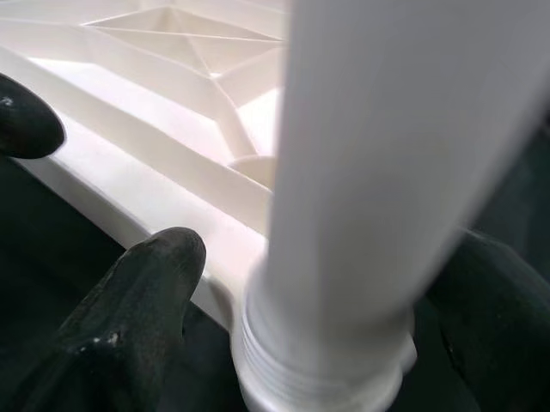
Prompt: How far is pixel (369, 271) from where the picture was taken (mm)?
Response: 62

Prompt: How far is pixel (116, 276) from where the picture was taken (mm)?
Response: 66

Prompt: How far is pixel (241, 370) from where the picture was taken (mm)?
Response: 82

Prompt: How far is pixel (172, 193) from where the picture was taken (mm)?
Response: 160

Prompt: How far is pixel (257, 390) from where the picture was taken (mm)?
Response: 79

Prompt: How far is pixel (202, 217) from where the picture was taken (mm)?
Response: 149

